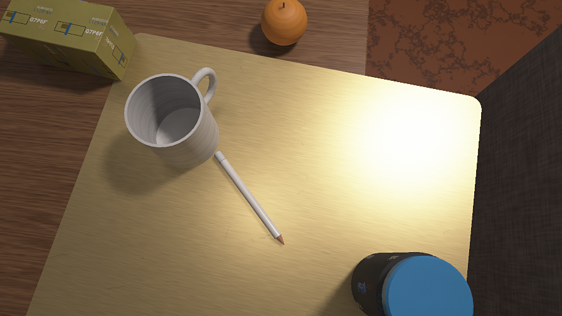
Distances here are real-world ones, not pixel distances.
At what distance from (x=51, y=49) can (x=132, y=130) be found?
0.18 m

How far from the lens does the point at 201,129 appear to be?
15.72 inches

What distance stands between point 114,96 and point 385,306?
430 millimetres

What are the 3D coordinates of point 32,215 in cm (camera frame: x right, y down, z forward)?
(-31.7, 7.4, 46.1)

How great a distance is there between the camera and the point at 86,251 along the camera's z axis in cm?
44.6

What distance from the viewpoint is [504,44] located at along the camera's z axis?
1.19 m

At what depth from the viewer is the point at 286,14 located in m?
0.47

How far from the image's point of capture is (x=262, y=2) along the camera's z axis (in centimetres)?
53.8

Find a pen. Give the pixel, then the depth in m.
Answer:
[249,197], 0.451 m

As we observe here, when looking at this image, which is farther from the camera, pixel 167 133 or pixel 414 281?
pixel 167 133

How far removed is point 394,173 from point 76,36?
0.43 metres

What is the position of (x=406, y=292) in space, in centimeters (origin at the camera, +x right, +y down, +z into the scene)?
(10.1, 10.8, 29.0)

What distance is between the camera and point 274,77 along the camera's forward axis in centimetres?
50.4

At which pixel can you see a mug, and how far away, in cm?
[174, 117], 48.6 cm

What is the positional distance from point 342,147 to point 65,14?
38.6 centimetres

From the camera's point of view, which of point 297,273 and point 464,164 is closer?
point 297,273

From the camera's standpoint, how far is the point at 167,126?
1.585ft

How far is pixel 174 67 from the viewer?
0.51 m

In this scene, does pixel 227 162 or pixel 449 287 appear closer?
pixel 449 287

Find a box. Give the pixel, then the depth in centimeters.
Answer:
(70, 35), 44.1 centimeters
